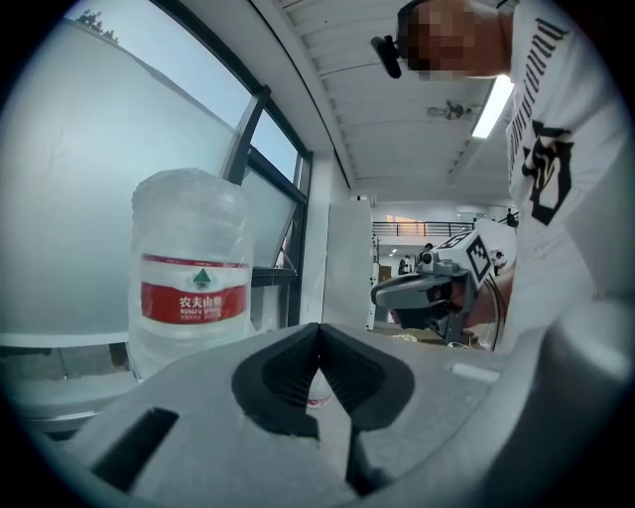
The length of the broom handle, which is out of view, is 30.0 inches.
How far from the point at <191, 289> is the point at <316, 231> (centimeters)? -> 140.0 centimetres.
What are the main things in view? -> Water bottle, gripper jaws, person, handheld device, window
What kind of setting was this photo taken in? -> Indoors, beside a window
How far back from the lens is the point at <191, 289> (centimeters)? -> 18.8 centimetres.
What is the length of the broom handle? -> 30.0 inches
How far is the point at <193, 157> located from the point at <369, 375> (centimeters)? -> 102.6 centimetres.
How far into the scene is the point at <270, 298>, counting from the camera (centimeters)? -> 156.6 centimetres.
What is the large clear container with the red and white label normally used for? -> It is normally used for holding drinking water.
